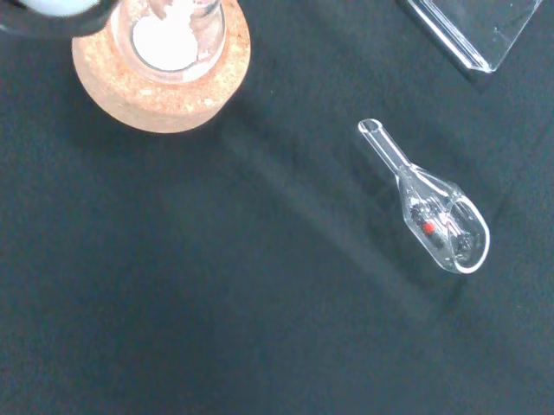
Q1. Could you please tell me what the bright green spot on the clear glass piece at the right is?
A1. The spot is red, not green.

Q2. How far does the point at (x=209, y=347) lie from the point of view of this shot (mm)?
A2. 250 millimetres

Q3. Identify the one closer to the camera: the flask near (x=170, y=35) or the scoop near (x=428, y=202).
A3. the flask

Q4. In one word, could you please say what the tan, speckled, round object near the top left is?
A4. Cork

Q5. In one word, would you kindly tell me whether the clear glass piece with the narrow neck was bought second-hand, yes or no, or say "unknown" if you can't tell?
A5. Unknown

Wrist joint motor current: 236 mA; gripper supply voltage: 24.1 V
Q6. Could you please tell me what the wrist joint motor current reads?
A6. The wrist joint motor current reads 236 mA.

